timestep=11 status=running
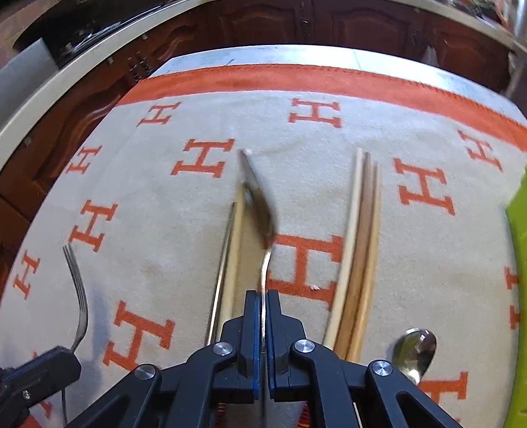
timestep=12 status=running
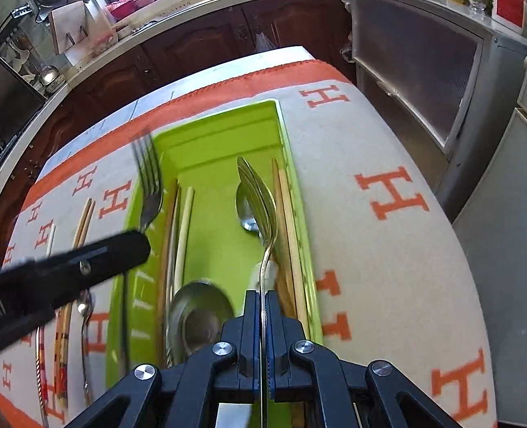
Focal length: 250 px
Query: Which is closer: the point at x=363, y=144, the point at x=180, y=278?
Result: the point at x=180, y=278
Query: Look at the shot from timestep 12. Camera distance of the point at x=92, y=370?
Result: 14 cm
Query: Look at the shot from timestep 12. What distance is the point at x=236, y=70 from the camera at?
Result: 37 cm
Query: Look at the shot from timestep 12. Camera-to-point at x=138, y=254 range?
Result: 11 cm
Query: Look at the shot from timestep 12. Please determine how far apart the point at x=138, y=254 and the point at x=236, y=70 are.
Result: 37 cm
